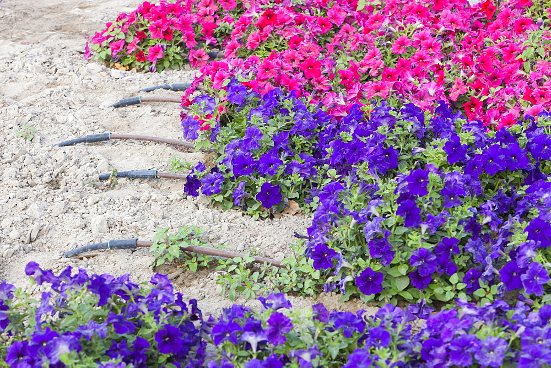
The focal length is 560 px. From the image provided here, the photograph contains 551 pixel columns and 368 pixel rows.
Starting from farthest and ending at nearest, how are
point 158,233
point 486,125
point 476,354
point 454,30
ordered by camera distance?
point 454,30 → point 486,125 → point 158,233 → point 476,354

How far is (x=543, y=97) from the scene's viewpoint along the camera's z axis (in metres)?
3.73

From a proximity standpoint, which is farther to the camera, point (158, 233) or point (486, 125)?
point (486, 125)

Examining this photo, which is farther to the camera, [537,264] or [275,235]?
[275,235]

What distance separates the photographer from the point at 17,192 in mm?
3332

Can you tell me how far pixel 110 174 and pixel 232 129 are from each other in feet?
2.71

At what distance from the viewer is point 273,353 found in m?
2.03

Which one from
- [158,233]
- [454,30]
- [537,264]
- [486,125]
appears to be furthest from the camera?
[454,30]

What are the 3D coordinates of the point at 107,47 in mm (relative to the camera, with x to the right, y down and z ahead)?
(-1526, -1240, 5117)

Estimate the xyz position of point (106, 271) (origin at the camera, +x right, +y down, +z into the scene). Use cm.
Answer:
(-84, 44, 279)

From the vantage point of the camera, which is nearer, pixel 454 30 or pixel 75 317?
pixel 75 317

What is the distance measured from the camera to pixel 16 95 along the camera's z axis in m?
4.46

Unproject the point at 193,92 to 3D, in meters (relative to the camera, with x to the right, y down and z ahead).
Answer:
(-0.59, -0.65, 4.04)

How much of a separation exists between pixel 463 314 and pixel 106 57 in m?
4.12

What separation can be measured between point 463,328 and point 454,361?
0.14 metres

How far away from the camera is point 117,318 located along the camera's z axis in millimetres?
1960

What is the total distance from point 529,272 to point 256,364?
3.96ft

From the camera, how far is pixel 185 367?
6.79ft

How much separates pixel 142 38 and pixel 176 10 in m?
0.39

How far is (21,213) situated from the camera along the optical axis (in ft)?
10.4

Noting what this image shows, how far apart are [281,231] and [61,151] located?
5.37 feet

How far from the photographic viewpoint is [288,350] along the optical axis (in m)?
2.05

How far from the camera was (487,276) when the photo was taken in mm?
2479
